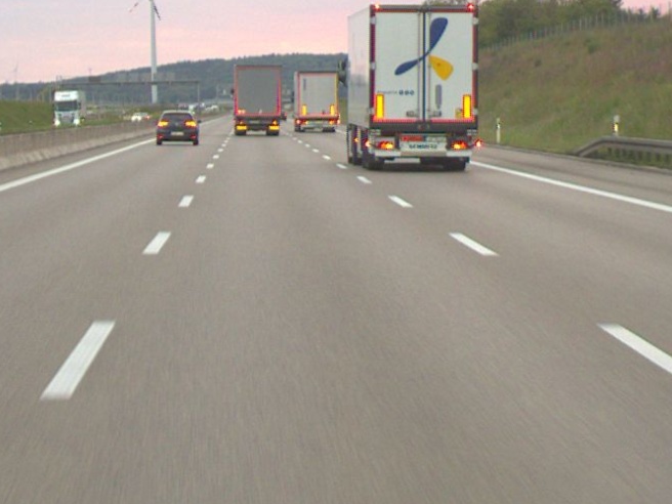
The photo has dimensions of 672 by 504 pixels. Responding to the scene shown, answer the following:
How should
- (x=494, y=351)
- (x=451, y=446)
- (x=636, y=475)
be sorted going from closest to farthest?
1. (x=636, y=475)
2. (x=451, y=446)
3. (x=494, y=351)

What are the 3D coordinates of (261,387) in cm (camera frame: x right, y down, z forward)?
(-40, 73, 1891)

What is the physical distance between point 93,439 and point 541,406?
9.45 feet

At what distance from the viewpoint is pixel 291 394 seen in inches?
729

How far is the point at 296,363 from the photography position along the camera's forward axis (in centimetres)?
2066

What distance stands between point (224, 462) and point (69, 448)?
0.91 m

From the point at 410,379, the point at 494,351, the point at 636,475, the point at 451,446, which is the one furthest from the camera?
the point at 494,351

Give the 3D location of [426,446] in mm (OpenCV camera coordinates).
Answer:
(403, 861, 15700)

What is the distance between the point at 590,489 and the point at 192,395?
4653mm

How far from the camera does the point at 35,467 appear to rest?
48.4ft

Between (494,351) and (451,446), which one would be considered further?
(494,351)

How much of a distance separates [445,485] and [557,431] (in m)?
2.53

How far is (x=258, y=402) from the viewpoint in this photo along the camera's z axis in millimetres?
18062

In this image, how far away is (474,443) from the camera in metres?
16.0

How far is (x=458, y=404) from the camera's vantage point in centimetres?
1815

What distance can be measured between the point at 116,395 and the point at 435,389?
177 cm

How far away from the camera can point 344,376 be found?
1973cm

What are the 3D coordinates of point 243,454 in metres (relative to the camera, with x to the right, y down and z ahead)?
(-0.40, 0.88, 15.39)

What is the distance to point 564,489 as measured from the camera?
14.1m

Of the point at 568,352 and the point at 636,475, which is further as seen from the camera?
the point at 568,352

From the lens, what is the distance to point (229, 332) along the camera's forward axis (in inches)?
921

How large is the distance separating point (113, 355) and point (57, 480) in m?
6.79
